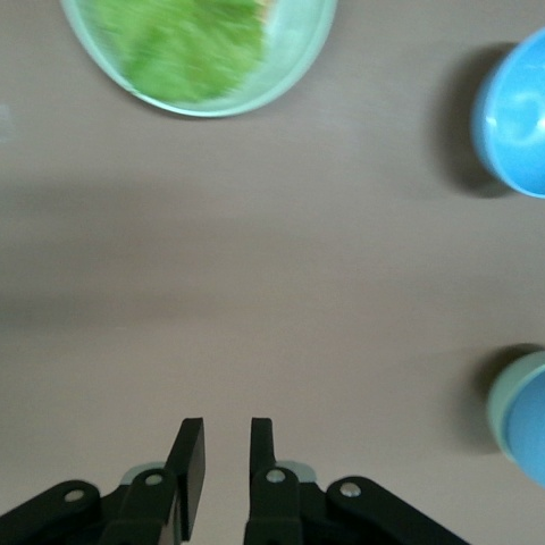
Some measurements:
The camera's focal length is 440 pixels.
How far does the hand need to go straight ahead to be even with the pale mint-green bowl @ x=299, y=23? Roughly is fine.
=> 202 mm.
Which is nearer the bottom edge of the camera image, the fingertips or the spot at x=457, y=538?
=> The spot at x=457, y=538.
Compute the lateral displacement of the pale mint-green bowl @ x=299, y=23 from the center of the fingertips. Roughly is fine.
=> 44 mm to the right.
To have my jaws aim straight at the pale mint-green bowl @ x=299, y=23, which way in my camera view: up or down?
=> Up.
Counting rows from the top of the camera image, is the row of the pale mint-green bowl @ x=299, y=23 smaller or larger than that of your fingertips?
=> Smaller.
